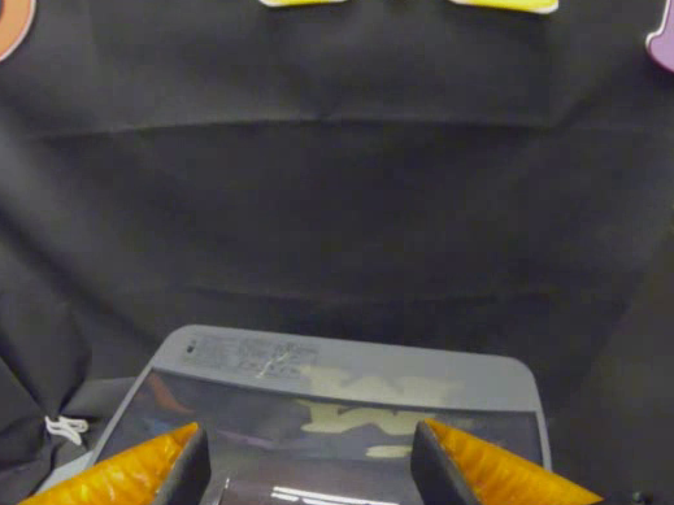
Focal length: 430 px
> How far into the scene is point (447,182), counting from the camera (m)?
Somewhere near 0.445 metres.
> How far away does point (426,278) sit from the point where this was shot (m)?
I'd say 0.496 metres.
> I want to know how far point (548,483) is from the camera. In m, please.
Looks like 0.090 metres.
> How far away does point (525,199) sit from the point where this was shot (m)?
Close to 0.446 metres.
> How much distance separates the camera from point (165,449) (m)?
0.116 metres, roughly.
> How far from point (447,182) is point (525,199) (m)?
My estimate is 0.095 metres.
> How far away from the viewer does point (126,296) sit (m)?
Somewhere near 0.525 metres.
